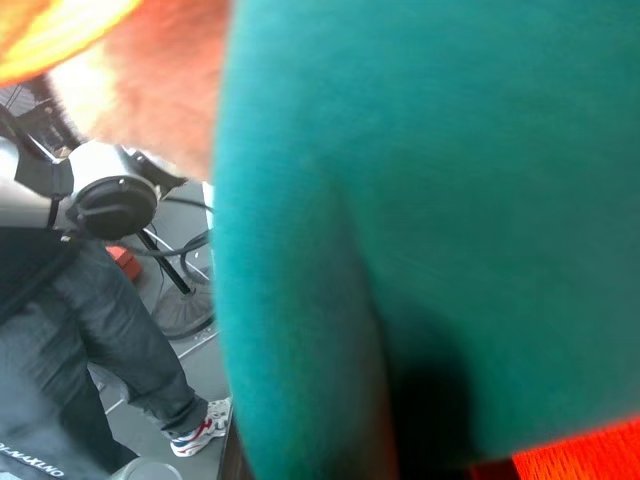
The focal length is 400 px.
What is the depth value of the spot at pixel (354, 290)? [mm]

It's 59 mm away.

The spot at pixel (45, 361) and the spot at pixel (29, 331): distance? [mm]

It's about 57 mm.

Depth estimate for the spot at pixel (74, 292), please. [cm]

I'd say 63.6 cm.

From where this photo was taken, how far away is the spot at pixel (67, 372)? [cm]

Roughly 62.3 cm from the viewpoint.

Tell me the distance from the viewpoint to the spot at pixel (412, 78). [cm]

Maybe 5.3 cm.

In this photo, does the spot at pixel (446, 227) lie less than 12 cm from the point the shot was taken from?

yes

